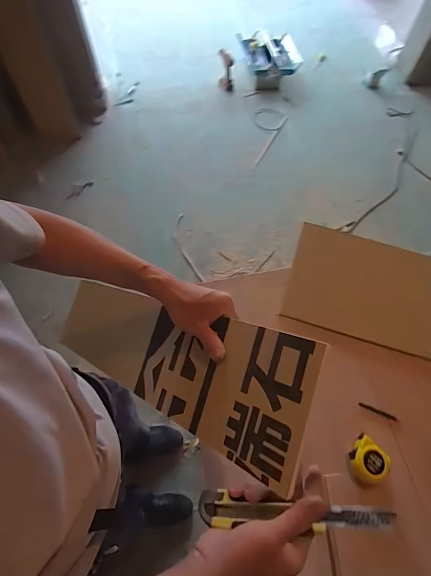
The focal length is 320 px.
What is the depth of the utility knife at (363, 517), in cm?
34.5
